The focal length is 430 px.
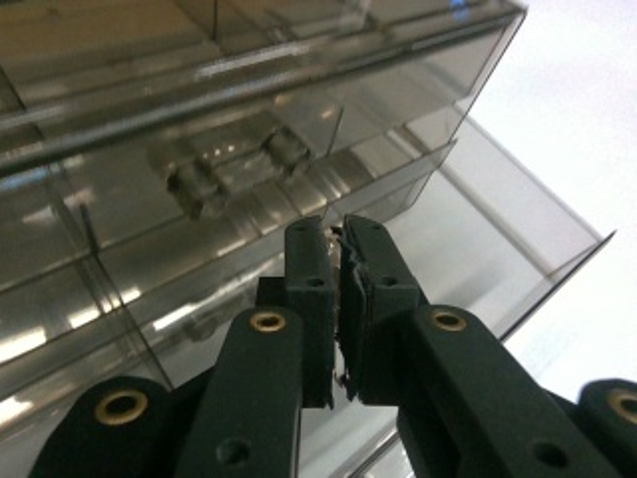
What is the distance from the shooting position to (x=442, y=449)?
0.213ft

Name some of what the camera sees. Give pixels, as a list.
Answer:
- small clear latch [237, 170]
- clear thin panel [556, 249]

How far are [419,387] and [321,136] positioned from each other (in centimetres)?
7.6

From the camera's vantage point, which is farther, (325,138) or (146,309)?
(146,309)

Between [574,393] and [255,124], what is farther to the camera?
[574,393]

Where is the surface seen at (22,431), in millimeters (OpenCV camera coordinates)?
(-96, 62, 133)

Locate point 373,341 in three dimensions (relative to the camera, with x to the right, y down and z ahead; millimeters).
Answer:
(10, 19, 80)

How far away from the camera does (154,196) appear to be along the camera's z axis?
0.311ft

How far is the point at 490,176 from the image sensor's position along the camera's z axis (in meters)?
0.26

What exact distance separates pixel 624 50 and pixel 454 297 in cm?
36.8

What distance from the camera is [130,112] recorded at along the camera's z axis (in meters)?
0.08

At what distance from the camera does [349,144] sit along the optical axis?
0.14 m

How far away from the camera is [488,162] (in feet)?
0.89

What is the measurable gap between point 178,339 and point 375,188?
0.11 m

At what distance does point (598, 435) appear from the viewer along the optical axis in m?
0.06

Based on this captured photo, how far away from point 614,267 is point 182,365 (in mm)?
227

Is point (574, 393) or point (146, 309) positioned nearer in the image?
point (146, 309)

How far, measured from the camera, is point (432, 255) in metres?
0.22
